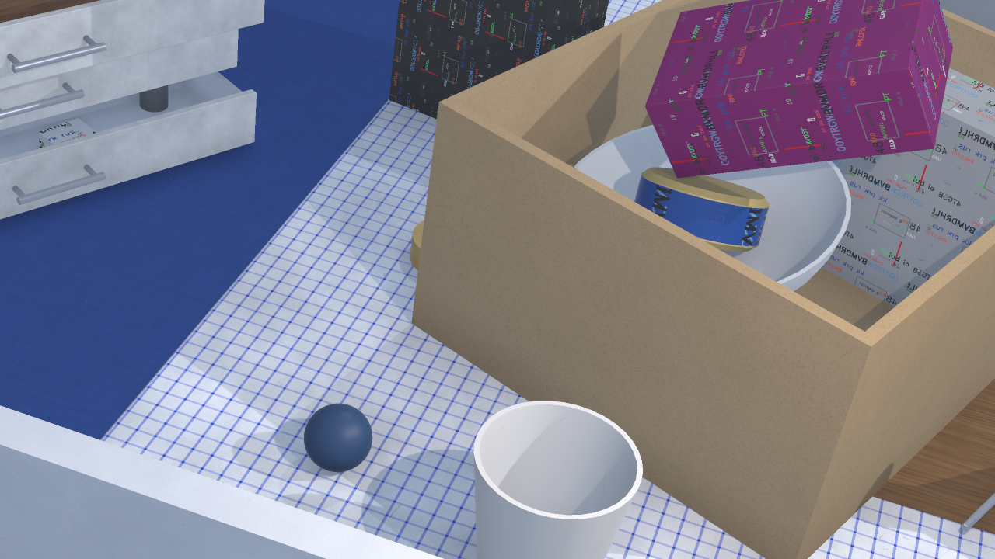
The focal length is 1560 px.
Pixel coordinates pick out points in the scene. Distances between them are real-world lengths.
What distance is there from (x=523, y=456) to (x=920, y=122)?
0.996 feet

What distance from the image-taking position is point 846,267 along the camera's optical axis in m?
1.127

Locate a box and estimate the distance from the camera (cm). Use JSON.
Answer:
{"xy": [800, 83], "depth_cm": 91.3}

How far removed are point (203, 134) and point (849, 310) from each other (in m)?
1.355

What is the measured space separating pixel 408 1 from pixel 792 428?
0.516 metres

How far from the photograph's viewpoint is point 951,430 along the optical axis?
101.6 cm

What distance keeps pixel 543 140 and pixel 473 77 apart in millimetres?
193

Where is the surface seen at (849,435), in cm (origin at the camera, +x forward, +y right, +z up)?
(84.3, 19.0, -8.5)

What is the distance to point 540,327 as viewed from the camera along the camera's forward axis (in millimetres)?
950

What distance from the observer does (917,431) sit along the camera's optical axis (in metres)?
0.964

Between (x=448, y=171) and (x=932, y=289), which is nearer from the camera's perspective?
(x=932, y=289)

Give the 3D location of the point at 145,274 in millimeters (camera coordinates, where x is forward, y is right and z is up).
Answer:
(2065, -466, 7)

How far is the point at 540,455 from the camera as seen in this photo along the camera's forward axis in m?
0.856

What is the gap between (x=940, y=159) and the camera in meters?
1.035

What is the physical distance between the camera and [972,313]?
0.926 metres

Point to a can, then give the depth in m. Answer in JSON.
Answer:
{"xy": [706, 207], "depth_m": 0.971}

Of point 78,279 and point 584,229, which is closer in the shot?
point 584,229

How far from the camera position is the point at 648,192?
3.256 feet

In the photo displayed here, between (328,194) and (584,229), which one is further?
(328,194)
